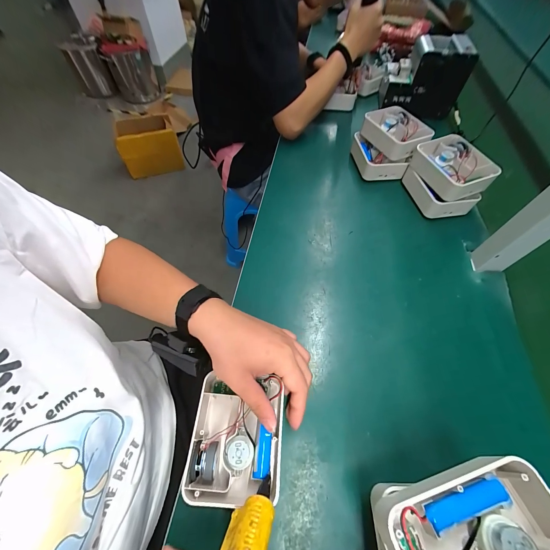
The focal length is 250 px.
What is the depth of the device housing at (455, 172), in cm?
49.0
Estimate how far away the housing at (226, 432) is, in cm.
29.1
